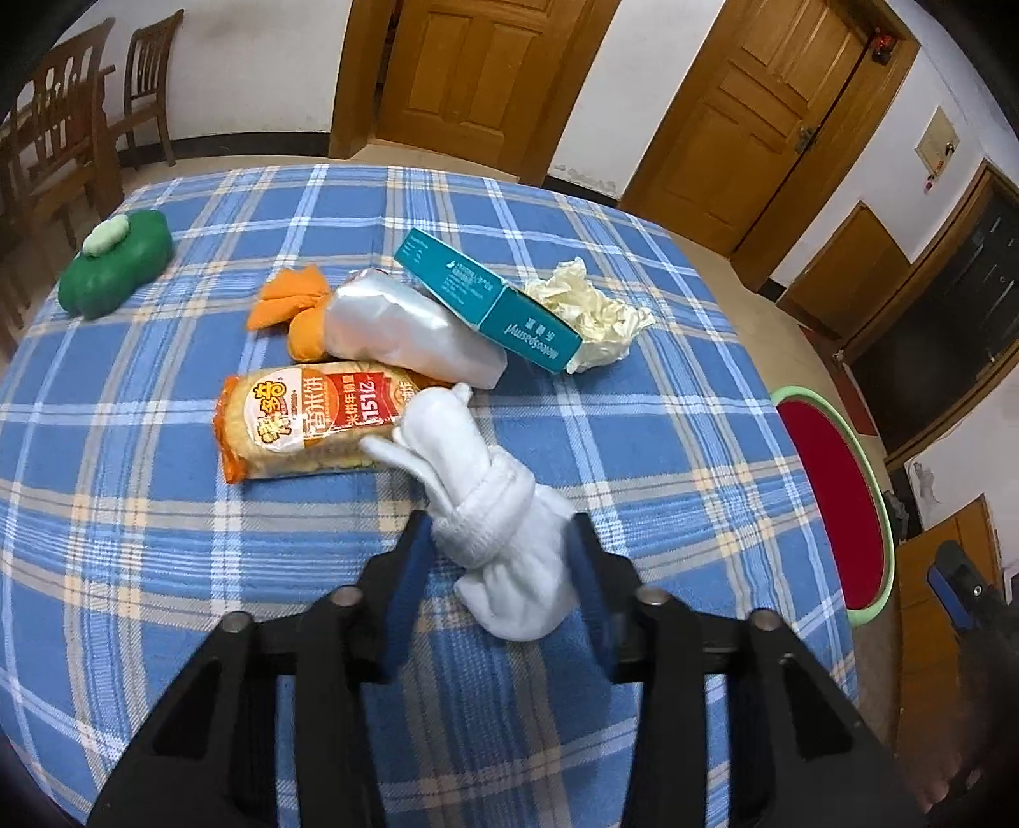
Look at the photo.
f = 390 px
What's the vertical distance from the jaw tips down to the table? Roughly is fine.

Around 17 mm

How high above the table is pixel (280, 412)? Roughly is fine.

Around 22 mm

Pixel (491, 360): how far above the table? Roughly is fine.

Around 31 mm

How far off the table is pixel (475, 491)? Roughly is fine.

Around 44 mm

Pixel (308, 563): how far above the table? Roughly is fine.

Around 0 mm

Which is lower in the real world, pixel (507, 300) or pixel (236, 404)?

Pixel (236, 404)

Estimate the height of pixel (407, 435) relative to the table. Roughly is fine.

Around 34 mm

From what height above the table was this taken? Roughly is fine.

Around 141 mm

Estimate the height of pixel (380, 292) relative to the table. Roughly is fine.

Around 48 mm

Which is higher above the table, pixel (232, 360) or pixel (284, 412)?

Pixel (284, 412)

